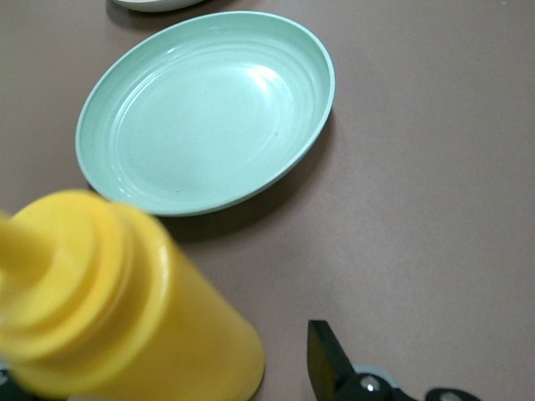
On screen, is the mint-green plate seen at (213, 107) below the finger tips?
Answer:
no
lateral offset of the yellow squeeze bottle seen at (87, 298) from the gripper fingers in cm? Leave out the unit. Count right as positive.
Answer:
-1.8
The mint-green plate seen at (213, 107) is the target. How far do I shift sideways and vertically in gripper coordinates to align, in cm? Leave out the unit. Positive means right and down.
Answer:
(+0.3, -10.8)
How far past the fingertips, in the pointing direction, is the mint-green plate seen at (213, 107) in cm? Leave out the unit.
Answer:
15.0
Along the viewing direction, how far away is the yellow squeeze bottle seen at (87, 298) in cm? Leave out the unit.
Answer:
7.6
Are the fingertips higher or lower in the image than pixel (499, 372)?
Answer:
higher
